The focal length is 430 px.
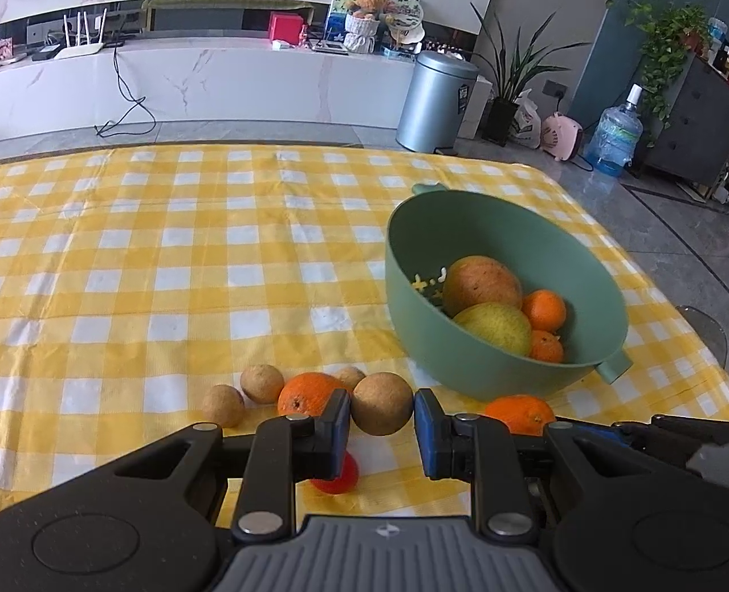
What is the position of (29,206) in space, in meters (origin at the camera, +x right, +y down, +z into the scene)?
(-0.377, -0.100, 0.358)

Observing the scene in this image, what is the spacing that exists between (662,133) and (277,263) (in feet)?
9.207

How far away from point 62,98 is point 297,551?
6.100 feet

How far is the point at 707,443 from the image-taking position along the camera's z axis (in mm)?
143

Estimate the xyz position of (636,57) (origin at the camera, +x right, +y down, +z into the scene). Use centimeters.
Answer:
(170.4, -152.8, 197.3)

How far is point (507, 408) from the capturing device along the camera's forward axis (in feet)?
0.715

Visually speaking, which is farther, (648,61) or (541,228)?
(648,61)

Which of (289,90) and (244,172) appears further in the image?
(289,90)

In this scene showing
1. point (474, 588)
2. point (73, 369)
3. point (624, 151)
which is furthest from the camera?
point (624, 151)

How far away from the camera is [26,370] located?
0.232 metres

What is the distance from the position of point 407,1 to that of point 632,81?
1629 millimetres

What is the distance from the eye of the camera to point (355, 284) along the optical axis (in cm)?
36.8

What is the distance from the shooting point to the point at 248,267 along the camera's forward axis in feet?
1.174

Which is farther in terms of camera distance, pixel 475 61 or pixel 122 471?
pixel 475 61

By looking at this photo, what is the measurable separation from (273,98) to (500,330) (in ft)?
5.221

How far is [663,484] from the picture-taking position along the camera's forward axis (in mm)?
59

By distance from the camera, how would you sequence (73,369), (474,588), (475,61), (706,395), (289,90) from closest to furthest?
1. (474,588)
2. (73,369)
3. (706,395)
4. (289,90)
5. (475,61)

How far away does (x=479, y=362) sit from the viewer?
0.242 m

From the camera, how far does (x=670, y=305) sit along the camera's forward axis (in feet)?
1.523

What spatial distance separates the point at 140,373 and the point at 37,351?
9.2 centimetres

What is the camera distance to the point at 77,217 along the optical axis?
1.181 ft

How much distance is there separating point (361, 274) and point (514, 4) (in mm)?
2111

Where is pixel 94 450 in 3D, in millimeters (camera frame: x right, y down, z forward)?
(-167, 94, 211)
